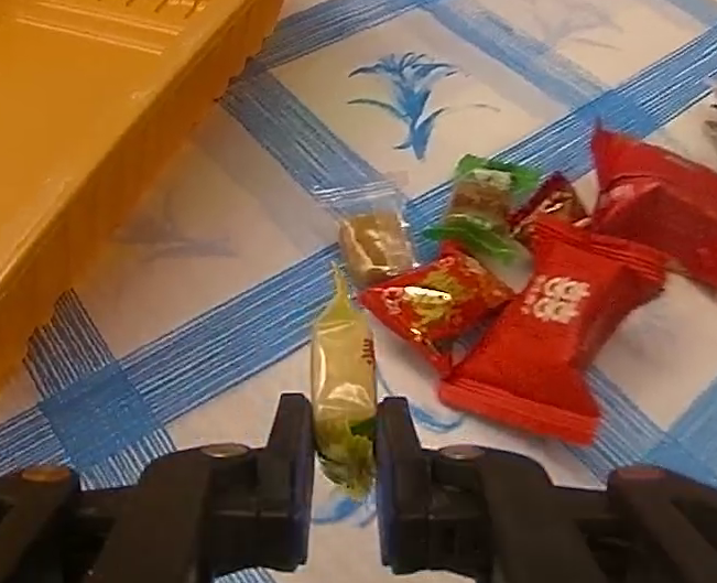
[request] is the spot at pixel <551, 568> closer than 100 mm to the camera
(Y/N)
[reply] Y.
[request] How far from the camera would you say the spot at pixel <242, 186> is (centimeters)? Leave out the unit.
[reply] 28.5
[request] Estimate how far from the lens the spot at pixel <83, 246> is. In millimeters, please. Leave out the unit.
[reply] 240
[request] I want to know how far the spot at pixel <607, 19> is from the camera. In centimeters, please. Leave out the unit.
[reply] 35.8
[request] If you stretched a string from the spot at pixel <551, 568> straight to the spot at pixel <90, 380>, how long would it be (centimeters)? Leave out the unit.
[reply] 18.6
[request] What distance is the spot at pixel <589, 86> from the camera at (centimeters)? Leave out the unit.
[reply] 32.6
